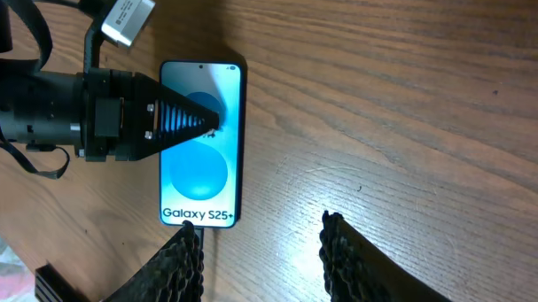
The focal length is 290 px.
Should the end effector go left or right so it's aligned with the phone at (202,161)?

left

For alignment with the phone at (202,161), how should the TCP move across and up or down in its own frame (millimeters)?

left 48 millimeters, then down 60 millimeters

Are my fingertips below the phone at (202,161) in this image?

yes

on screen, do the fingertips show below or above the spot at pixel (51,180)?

below

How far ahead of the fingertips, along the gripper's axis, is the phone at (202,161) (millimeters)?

around 168 millimeters

